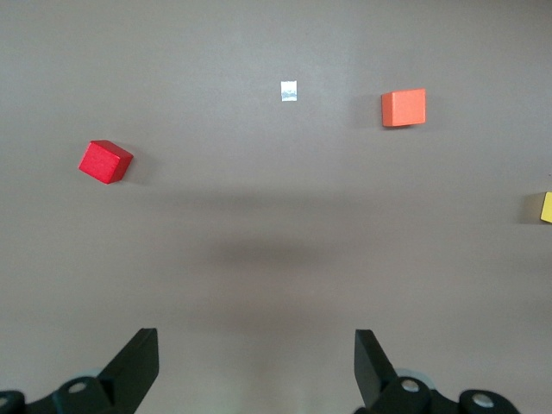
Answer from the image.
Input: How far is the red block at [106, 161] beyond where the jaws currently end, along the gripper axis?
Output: 13.8 in or so.
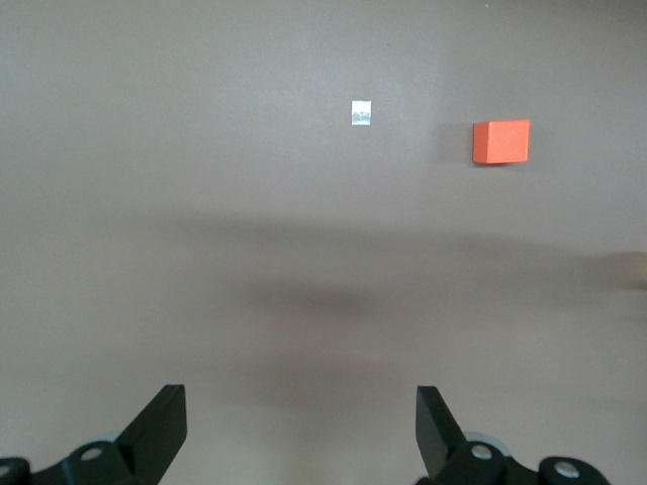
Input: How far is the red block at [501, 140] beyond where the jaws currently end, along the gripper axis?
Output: 12.3 in or so.
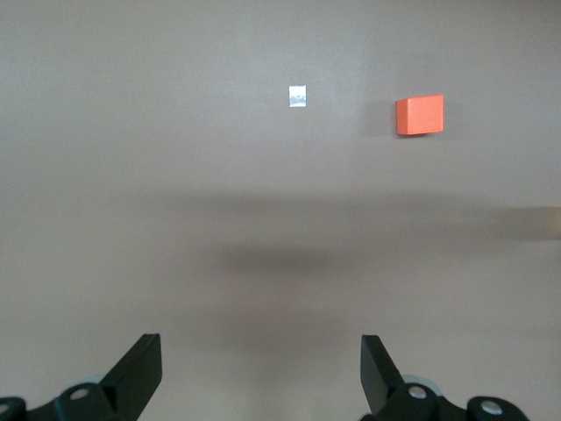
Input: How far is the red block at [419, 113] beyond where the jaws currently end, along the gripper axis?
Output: 12.3 in or so.
